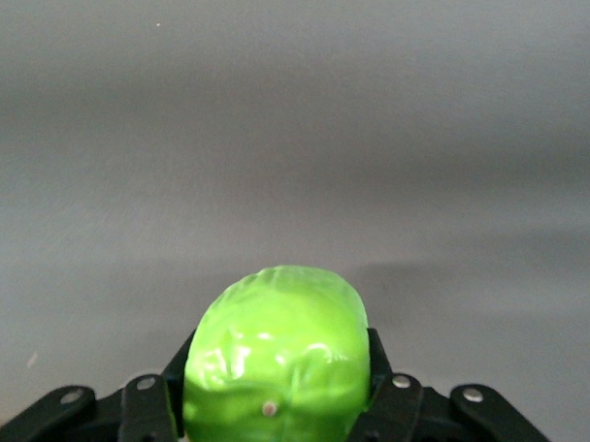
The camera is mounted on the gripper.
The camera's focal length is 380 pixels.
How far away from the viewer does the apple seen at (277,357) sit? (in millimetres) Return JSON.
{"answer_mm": 103}
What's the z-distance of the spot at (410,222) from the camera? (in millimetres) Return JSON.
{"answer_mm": 249}
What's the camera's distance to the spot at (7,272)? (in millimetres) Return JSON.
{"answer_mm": 267}
